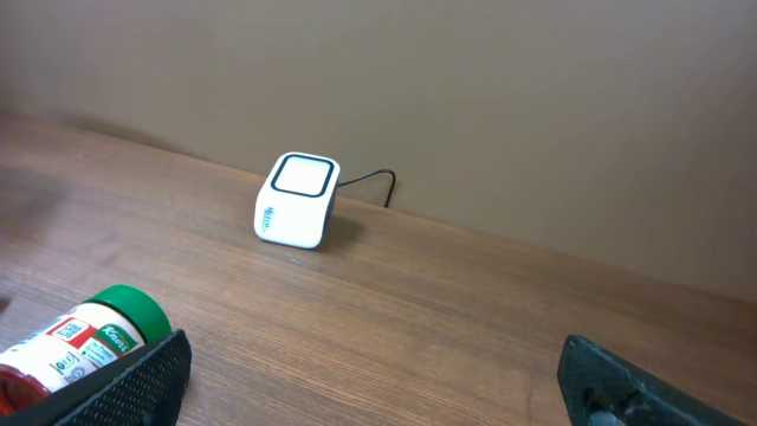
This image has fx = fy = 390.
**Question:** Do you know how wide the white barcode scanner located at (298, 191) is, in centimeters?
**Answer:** 9.2 centimeters

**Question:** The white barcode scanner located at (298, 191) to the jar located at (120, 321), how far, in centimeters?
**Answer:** 26.9 centimeters

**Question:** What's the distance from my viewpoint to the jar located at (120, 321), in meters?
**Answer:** 0.258 meters

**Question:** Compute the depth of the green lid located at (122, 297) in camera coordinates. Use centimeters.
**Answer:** 27.4 centimeters

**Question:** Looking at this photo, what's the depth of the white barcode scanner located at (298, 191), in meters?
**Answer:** 0.496 meters

